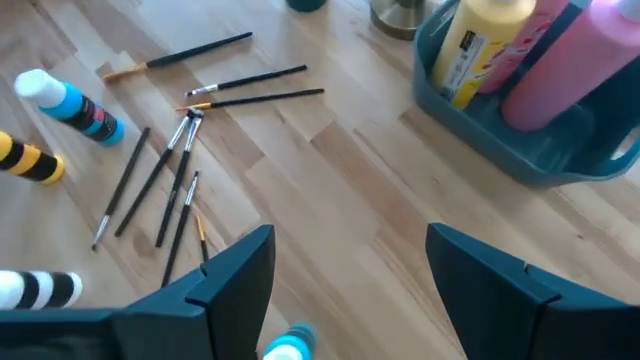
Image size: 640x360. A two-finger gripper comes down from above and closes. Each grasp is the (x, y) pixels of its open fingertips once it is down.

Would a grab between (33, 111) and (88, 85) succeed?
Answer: Yes

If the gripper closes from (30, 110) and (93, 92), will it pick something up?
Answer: Yes

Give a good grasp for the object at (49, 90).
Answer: [[41, 125], [84, 79]]

